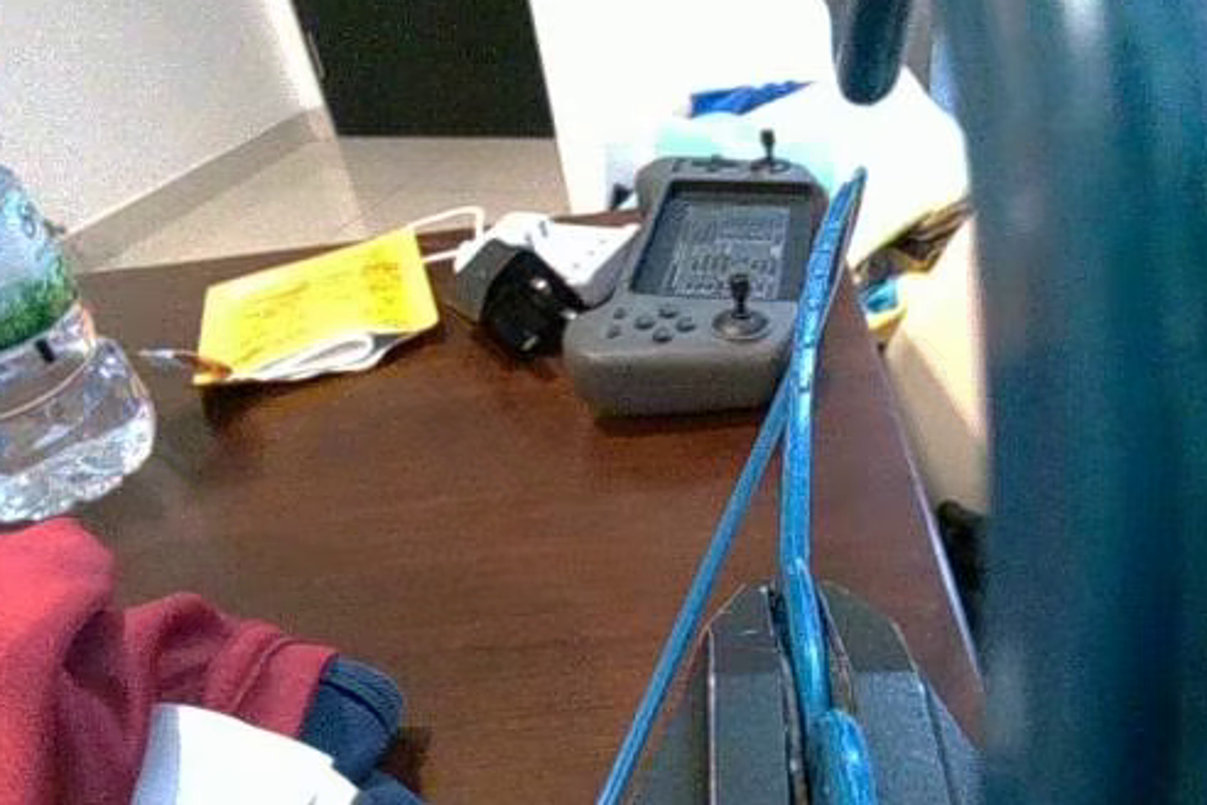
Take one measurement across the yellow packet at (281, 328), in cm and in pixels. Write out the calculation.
Physical size: about 12.1 cm
Edges: (199, 352), (427, 286)
Size in pixels = sqrt((427 - 199)^2 + (352 - 286)^2) = 237 px
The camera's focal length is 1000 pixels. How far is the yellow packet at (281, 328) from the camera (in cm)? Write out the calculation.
Depth = focal length * physical size / size in pixels = 1000 * 12.1 / 237 = 51.1 cm
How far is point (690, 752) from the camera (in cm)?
7.7
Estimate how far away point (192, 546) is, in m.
0.397
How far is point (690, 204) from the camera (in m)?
0.527
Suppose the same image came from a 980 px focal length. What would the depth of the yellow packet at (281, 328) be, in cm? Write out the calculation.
Depth = focal length * physical size / size in pixels = 980 * 12.1 / 237 = 50.0 cm
